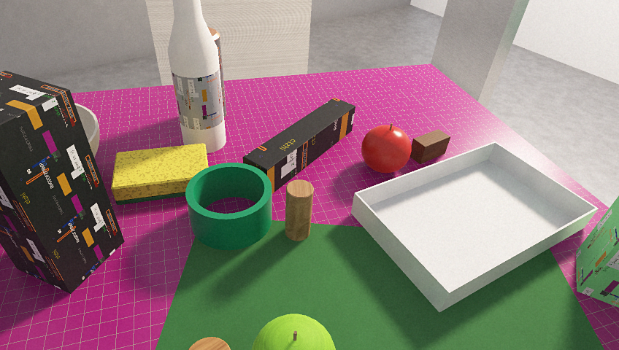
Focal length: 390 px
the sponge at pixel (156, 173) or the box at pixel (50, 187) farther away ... sponge
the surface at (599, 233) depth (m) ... 0.408
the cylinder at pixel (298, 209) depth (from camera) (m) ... 0.408
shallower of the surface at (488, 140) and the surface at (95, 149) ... surface at (95, 149)
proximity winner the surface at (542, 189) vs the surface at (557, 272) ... surface at (557, 272)
